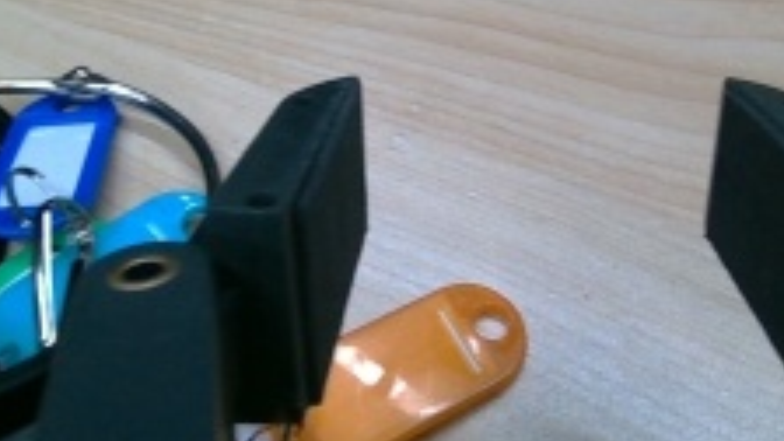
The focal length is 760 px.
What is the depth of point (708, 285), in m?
0.15
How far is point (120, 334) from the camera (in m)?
0.06
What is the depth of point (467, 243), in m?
0.16
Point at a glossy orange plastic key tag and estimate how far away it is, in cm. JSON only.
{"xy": [432, 362], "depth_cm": 13.3}
